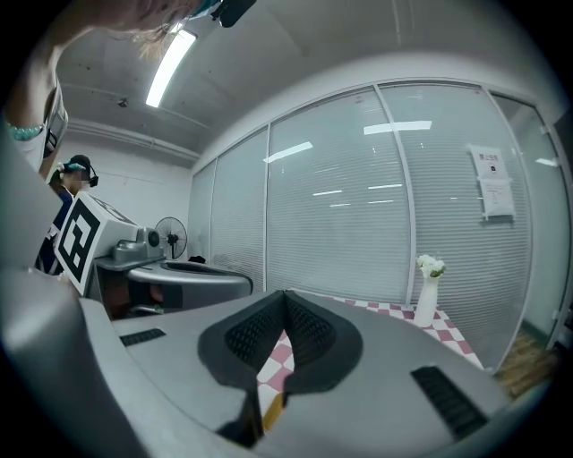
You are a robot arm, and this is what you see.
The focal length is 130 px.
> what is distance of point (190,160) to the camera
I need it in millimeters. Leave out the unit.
2495
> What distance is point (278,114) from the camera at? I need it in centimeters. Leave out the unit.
122.9
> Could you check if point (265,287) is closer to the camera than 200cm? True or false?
True
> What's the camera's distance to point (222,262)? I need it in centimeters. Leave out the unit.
156.2
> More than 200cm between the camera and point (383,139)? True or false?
False
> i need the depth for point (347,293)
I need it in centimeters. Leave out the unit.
78.1
